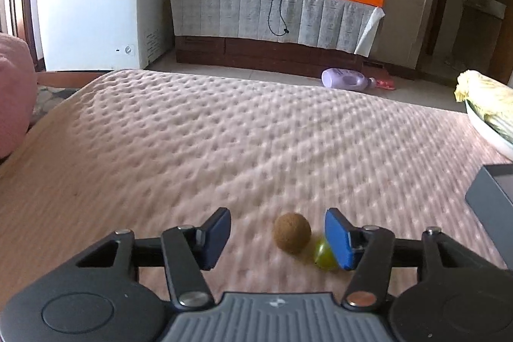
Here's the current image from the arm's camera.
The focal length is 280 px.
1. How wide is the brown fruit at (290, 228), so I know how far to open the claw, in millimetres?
25 millimeters.
